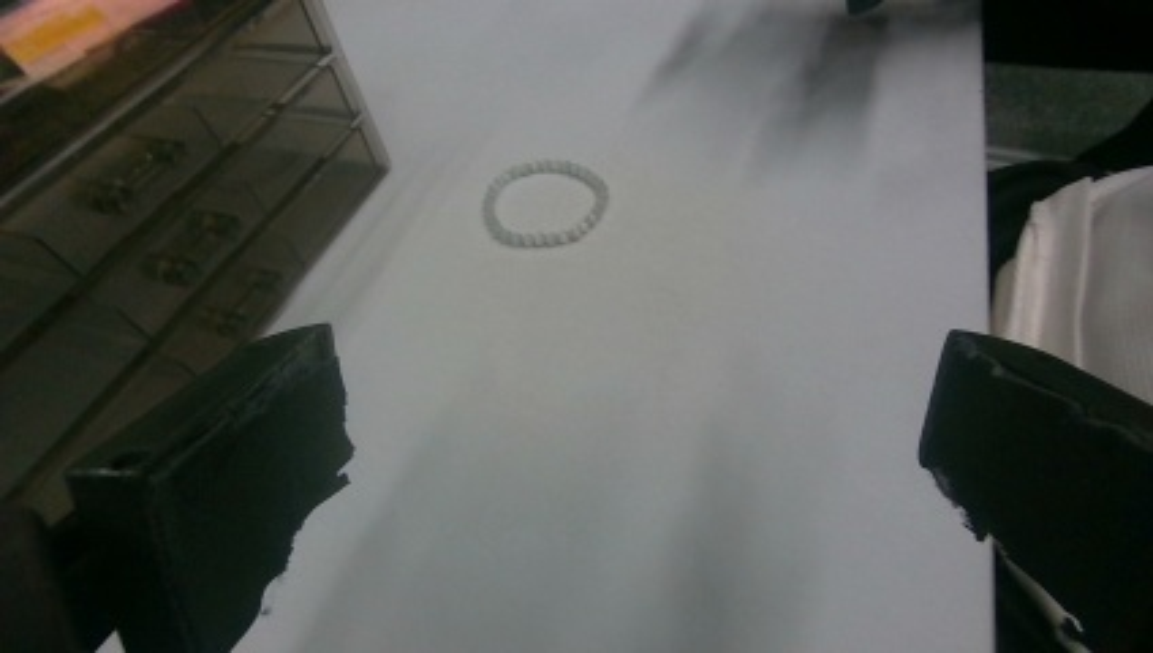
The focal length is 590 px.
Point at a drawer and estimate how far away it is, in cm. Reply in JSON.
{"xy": [58, 376], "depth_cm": 19.4}
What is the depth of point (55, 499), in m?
0.200
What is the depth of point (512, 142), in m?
0.338
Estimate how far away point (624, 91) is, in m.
0.359
